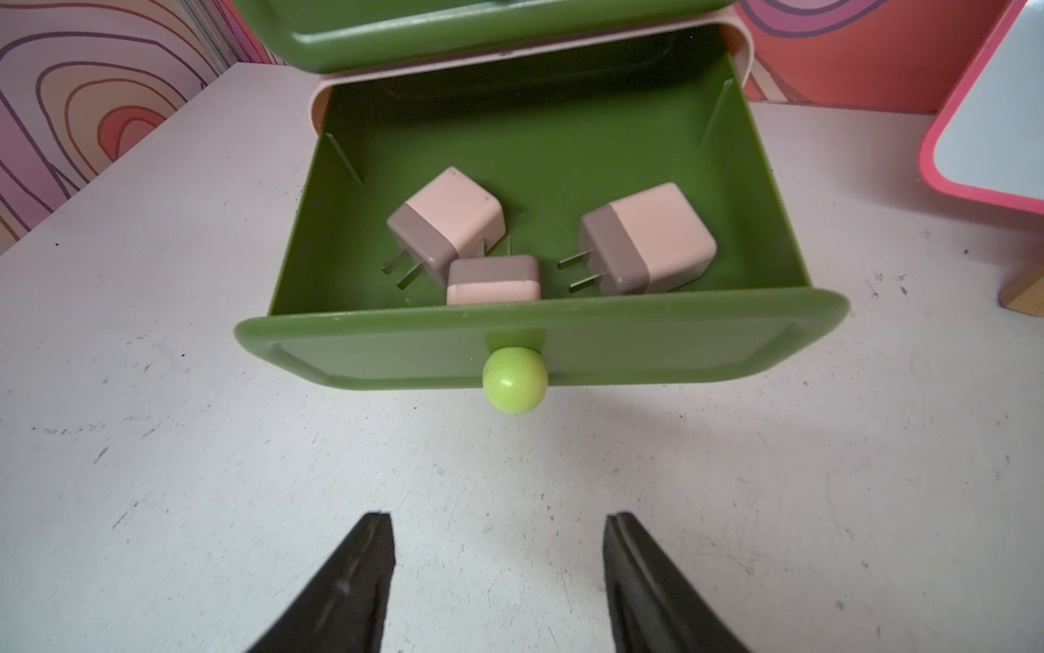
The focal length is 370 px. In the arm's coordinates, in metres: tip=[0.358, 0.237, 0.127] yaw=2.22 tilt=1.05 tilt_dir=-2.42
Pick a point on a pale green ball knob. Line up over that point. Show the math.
Pale green ball knob: at (513, 373)
Spot straight below the gripper: (536, 561)
Offset right in the image ≈ 0.000 m
Offset up in the image ≈ 0.044 m
Image right, in the arm's axes = (cos(yaw), sin(yaw)) = (cos(2.22), sin(2.22)) = (-0.605, 0.797)
Image up, in the arm's axes = (-sin(yaw), cos(yaw)) = (-0.797, -0.605)
Move = offset right × image right + offset up × image up = 0.000 × (-0.605, 0.797) + 0.044 × (-0.797, -0.605) = (-0.035, -0.027) m
Target = tip + move = (0.358, 0.237) + (-0.035, -0.027) = (0.323, 0.210) m
Length of the move = √((-0.035)² + (-0.027)²) = 0.044 m
Lined up before moving (within 0.02 m)? 0.044 ≥ 0.02, so no
